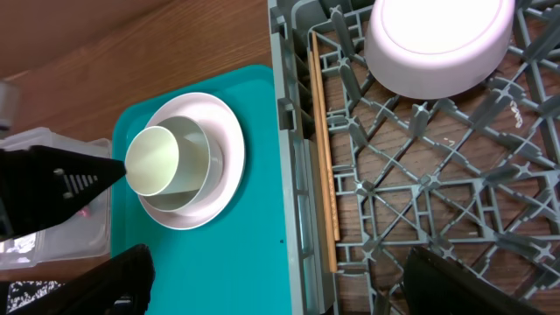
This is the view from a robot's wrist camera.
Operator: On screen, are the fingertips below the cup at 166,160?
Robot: yes
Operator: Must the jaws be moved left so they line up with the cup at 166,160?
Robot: yes
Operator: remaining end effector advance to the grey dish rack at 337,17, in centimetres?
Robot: 21.4
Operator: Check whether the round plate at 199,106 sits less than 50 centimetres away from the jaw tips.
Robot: yes
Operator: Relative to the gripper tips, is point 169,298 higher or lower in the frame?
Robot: lower
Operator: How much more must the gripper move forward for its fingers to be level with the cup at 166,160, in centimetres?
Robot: 20.2
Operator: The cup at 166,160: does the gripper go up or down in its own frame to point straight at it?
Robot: down
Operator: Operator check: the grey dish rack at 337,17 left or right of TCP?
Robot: right
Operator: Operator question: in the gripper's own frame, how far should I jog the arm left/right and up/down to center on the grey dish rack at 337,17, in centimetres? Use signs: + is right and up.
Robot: 5.3, 8.0
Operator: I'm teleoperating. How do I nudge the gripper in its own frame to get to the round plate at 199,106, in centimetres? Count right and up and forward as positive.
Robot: -11.3, -3.1, 32.2
